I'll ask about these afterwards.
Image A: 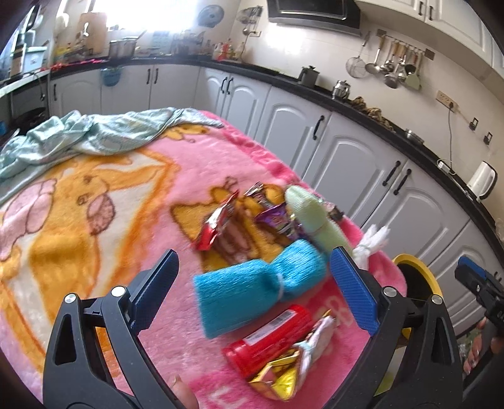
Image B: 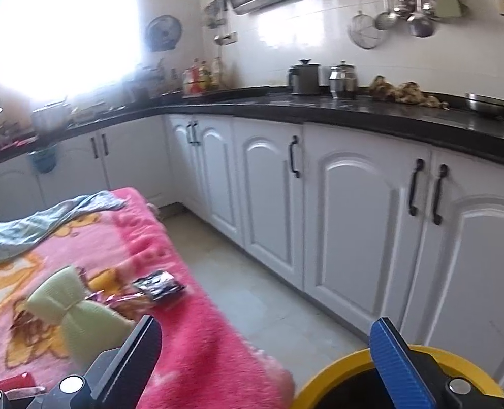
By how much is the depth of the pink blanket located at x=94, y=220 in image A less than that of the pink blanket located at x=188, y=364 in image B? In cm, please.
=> 7.5
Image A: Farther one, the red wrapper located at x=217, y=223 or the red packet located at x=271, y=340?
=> red wrapper
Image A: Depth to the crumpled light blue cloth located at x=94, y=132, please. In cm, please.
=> 31.8
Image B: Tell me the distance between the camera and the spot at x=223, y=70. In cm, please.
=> 212.5
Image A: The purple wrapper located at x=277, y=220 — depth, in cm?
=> 27.9
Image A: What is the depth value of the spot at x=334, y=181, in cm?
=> 86.6
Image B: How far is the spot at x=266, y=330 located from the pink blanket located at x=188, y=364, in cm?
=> 84.4
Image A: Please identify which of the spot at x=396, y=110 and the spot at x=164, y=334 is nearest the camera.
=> spot at x=164, y=334
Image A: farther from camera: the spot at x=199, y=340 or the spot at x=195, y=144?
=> spot at x=195, y=144
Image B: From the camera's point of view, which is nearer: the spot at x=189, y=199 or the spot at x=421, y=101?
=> spot at x=421, y=101
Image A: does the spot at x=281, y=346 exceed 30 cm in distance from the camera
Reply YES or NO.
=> NO
